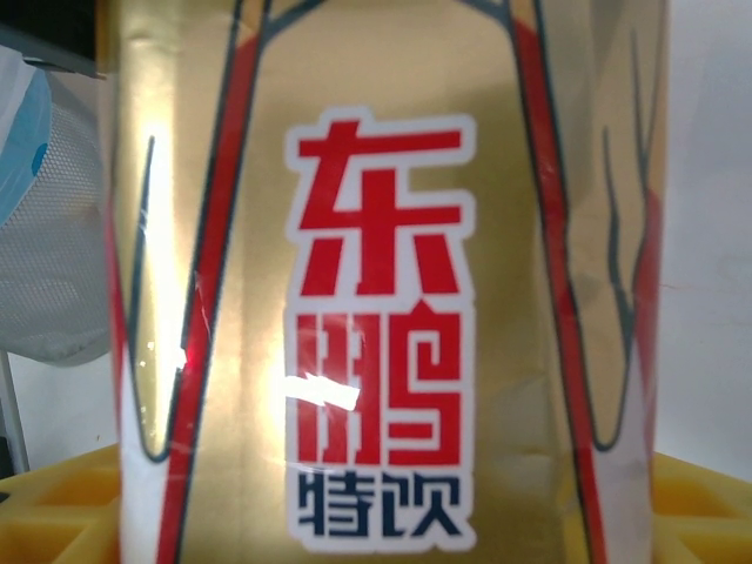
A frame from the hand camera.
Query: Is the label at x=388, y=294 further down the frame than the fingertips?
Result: no
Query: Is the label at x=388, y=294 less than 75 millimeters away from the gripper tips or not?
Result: yes
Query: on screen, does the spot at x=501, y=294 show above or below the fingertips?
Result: above
